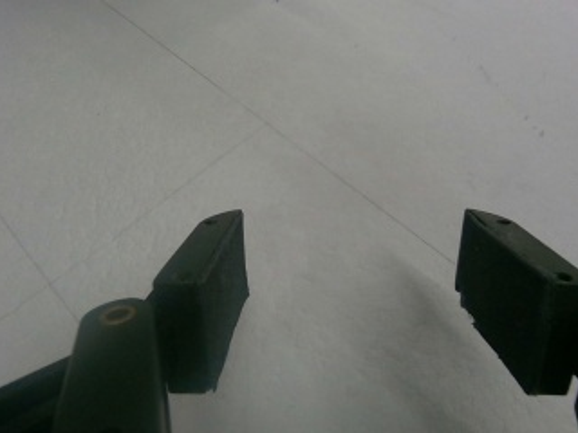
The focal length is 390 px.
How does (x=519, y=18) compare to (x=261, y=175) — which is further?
(x=519, y=18)

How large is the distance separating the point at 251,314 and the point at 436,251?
0.208 ft

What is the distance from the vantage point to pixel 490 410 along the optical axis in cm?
10.3

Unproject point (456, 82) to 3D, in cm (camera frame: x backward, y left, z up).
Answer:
(-16.6, -7.3, 5.9)

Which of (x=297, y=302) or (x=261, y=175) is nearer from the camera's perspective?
(x=297, y=302)

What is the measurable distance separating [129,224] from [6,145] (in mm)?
67

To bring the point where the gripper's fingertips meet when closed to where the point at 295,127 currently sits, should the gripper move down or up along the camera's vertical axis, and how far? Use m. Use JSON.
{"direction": "up", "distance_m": 0.042}

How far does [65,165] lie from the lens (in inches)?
6.09

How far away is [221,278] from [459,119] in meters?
0.124

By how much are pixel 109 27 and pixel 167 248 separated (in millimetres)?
128

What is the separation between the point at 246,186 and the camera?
0.145 meters

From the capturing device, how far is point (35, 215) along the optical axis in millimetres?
144

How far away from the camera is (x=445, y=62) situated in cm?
17.3

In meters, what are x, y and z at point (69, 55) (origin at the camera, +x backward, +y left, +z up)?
(-0.187, 0.101, 0.074)

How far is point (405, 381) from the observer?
0.108m

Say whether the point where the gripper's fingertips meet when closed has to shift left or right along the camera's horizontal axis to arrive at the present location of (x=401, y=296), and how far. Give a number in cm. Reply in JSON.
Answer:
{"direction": "right", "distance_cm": 1.8}

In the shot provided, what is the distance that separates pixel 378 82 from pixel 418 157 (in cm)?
4.3

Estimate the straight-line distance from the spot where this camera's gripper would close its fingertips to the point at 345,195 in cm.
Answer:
3.2

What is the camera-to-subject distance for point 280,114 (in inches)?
6.36

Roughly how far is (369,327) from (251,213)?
0.181ft

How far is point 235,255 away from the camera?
0.299 ft

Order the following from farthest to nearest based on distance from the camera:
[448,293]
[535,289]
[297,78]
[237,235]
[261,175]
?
[297,78] → [261,175] → [448,293] → [237,235] → [535,289]

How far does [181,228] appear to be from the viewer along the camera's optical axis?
0.452 ft

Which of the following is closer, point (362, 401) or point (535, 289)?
point (535, 289)

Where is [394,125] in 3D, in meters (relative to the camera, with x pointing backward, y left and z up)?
(-0.156, -0.043, 0.037)

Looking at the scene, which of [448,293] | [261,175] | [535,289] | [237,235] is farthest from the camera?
[261,175]

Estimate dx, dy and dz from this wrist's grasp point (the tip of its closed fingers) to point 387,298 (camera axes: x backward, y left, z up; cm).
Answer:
(-0.9, -1.4, -1.9)
